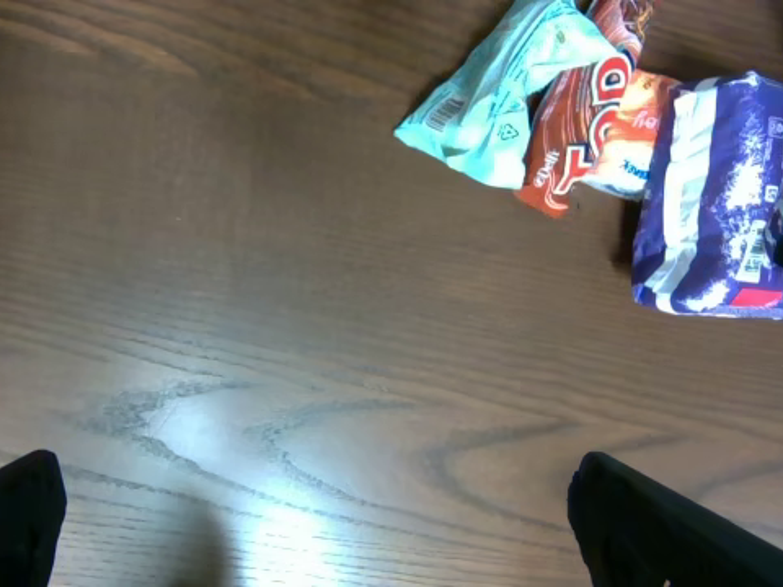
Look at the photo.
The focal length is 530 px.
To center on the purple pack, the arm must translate right.
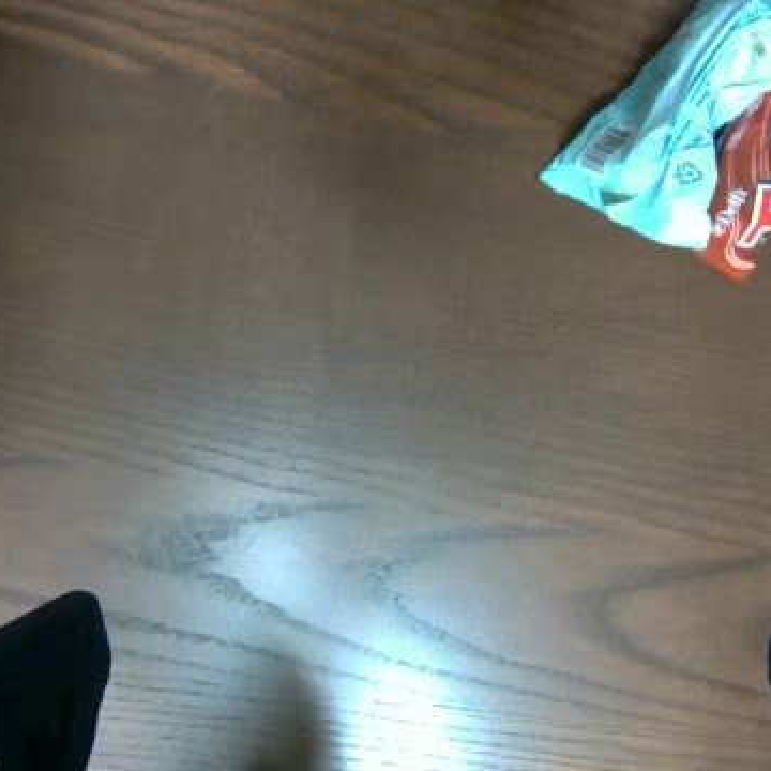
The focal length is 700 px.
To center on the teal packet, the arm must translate right.
